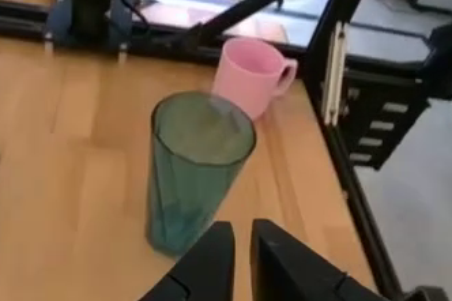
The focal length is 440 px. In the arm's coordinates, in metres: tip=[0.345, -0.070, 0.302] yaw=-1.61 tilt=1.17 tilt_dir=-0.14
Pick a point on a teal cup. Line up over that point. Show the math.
Teal cup: pixel (196, 175)
Spot straight below the gripper: below the image
Offset right in the image ~ 0.024 m
Offset up in the image ~ 0.188 m
Image right, in the arm's axes = (cos(yaw), sin(yaw)) = (cos(-1.61), sin(-1.61)) = (-0.039, -0.999)
Image up, in the arm's axes = (-sin(yaw), cos(yaw)) = (0.999, -0.039)
Move = offset right * image right + offset up * image up = 0.024 * (-0.039, -0.999) + 0.188 * (0.999, -0.039) = (0.187, -0.031) m
Goal = tip + move = (0.345, -0.070) + (0.187, -0.031) = (0.532, -0.101) m
Length of the move = sqrt(0.187**2 + (-0.031)**2) = 0.190 m
Already lined up (within 0.02 m)? 0.190 >= 0.02, so no
